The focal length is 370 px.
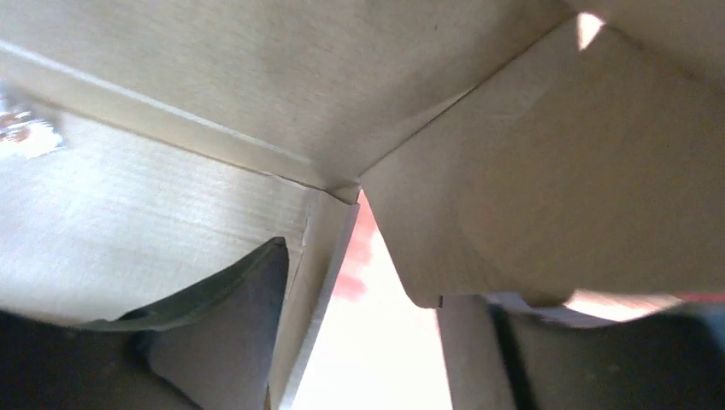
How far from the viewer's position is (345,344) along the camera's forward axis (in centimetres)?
19.7

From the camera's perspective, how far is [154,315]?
71 mm

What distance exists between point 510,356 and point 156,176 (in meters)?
0.153

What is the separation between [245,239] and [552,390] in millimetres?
144

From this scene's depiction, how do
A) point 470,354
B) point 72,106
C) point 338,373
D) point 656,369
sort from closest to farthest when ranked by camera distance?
point 656,369 < point 470,354 < point 72,106 < point 338,373

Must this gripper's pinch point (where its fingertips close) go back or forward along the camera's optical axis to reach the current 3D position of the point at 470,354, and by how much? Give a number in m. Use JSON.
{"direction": "back", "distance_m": 0.055}

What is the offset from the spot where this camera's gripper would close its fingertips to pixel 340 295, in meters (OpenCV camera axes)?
(-0.004, 0.031, 0.043)

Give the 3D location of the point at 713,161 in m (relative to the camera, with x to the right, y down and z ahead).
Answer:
(0.058, -0.007, 0.060)

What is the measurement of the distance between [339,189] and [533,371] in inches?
5.34

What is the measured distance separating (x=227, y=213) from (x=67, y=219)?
0.063 m

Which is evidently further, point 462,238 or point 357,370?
point 357,370

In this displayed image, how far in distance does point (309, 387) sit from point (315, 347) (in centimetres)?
2.3

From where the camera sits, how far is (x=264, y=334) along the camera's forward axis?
0.116 meters

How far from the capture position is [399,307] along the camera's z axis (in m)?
0.205

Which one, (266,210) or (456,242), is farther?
(266,210)

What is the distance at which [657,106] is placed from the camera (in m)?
0.067

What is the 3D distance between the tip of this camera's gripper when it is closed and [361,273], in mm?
50

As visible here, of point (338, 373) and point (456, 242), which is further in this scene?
point (338, 373)

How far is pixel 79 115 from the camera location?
14.7 centimetres

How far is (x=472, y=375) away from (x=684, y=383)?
0.205ft

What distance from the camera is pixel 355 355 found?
20.0cm

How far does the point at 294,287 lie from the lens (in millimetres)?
183

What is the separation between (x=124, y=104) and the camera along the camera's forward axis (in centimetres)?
14.8

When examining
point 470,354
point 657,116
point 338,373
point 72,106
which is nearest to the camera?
point 657,116

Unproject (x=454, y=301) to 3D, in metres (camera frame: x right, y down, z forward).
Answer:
(0.029, 0.030, 0.110)

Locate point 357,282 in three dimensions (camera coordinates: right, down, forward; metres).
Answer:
(-0.001, 0.042, 0.195)

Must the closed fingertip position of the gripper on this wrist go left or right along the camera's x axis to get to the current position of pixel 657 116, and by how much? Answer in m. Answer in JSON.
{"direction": "right", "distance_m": 0.061}
